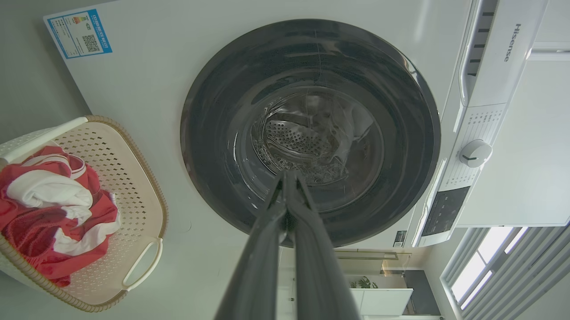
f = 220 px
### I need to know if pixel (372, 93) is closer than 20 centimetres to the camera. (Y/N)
N.

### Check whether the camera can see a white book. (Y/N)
N.

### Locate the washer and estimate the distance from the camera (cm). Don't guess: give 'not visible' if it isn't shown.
(146, 89), 38 centimetres

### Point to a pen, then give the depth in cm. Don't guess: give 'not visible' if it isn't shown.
not visible

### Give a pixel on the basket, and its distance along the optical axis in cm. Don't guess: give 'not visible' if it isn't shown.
(134, 177), 43 centimetres

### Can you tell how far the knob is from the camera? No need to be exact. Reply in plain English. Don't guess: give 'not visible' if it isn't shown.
The estimated depth of the knob from the camera is 39 centimetres.

